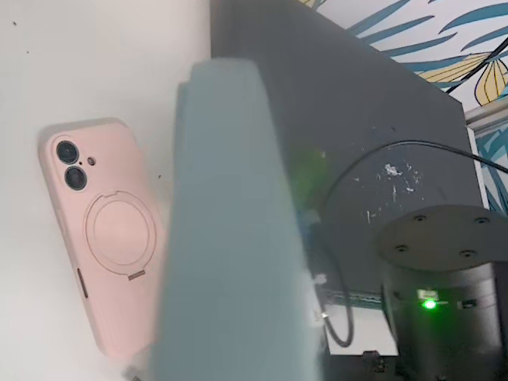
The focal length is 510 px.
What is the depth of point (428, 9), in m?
0.656
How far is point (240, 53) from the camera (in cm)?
45.4
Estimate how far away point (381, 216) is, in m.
0.525
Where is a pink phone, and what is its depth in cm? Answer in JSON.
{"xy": [93, 163], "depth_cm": 36.2}
